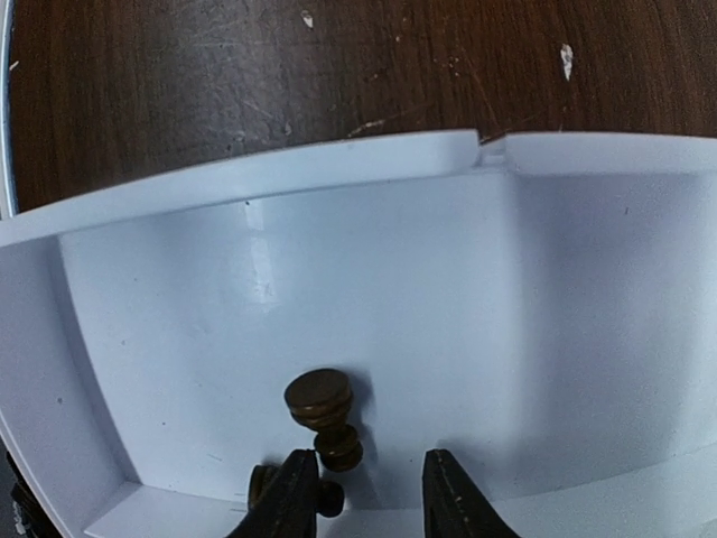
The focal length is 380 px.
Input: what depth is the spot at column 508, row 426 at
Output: 9.3 cm
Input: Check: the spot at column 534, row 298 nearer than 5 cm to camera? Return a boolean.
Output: false
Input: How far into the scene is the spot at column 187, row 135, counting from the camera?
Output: 8.8 cm
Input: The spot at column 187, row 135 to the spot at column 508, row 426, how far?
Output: 11.6 cm
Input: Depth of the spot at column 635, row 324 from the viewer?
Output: 8.4 cm
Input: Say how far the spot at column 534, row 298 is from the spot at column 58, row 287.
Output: 14.4 cm
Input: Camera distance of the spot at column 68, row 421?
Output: 9.9 cm
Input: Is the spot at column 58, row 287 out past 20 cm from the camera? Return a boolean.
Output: false
